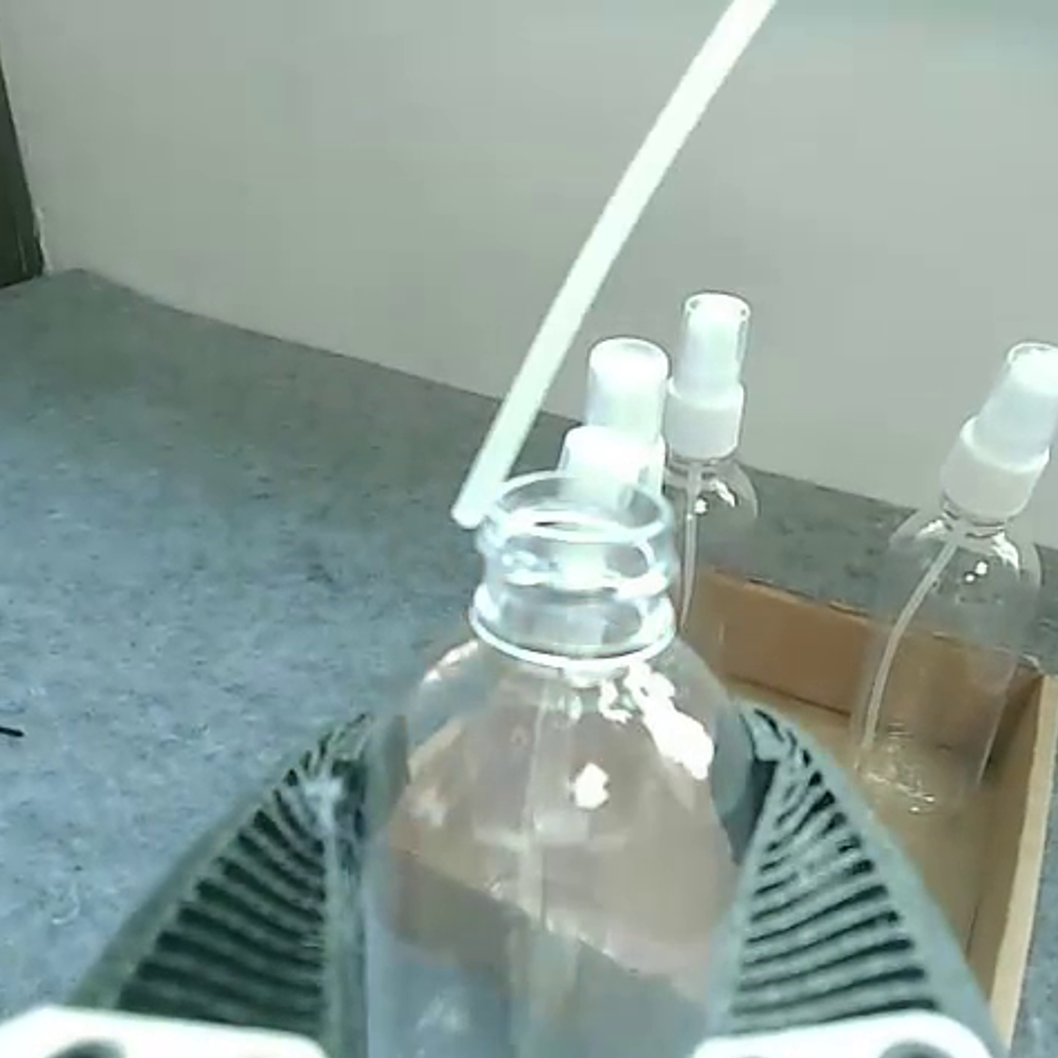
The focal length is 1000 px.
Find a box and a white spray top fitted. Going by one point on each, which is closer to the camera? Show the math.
Box: pixel (793, 657), depth ≈ 34.2 cm
White spray top fitted: pixel (996, 463), depth ≈ 24.7 cm
Comparison: 24.7 < 34.2
Closer to the camera: white spray top fitted
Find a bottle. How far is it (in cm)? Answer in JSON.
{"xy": [960, 579], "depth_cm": 27.1}
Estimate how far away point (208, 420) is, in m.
0.523
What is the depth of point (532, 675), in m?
0.106
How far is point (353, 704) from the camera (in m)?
0.339
